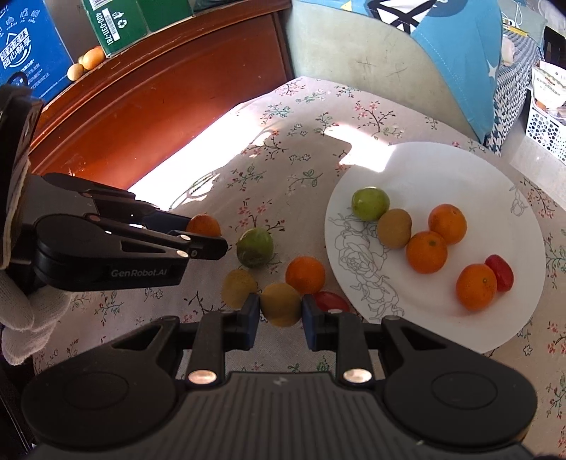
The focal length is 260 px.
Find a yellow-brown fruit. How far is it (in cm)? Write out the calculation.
Position in the image: (281, 304)
Opposite edges: (279, 283), (283, 326)
Apparent size = sqrt((283 - 279)**2 + (326 - 283)**2) = 43 px
Actual size ~ 2.4 cm
Depth = focal length * actual size / apparent size = 260 * 2.4 / 43 = 14.5 cm
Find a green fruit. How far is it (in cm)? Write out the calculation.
Position in the image: (255, 247)
Opposite edges: (255, 228), (255, 268)
Apparent size = 268 - 228 = 40 px
Actual size ~ 3.2 cm
Depth = focal length * actual size / apparent size = 260 * 3.2 / 40 = 20.8 cm
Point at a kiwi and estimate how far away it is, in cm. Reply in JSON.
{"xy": [393, 228], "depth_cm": 17.8}
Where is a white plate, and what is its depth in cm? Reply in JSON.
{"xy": [442, 170], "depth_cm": 21.5}
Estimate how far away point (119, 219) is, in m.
0.18
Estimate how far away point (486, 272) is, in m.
0.14
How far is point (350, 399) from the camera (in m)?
0.05
